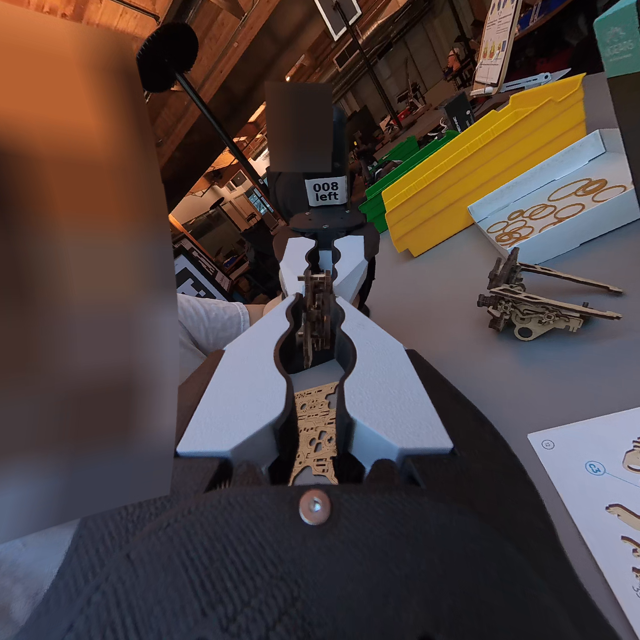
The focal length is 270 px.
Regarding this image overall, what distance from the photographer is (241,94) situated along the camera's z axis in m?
4.440

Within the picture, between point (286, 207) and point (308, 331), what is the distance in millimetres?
1245

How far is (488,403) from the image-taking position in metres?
0.217

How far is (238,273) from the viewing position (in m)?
3.047

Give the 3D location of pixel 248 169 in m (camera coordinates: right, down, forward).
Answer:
(-0.442, -0.929, 1.653)

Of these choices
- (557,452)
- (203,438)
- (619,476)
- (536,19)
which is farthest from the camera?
(536,19)

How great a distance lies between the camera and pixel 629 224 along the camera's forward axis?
25.7 centimetres

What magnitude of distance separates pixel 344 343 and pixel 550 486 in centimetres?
16.6

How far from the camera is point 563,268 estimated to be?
0.268 m

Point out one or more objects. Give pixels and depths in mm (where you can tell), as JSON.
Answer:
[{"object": "flat wooden parts sheet", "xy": [317, 429], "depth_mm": 322}, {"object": "partly built wooden model", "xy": [533, 308], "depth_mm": 221}, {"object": "green bin", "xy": [391, 180]}, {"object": "yellow bin", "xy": [485, 166], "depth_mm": 398}]

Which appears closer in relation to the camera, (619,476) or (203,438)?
(203,438)

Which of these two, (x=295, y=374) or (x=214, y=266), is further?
(x=214, y=266)

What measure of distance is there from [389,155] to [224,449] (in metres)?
1.606

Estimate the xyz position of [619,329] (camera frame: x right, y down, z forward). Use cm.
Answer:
(21.9, 0.7, 19.6)

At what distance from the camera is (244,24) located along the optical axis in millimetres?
3770

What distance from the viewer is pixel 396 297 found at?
43.8cm

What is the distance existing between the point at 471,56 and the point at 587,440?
6.136m

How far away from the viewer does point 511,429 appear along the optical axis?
0.193 m
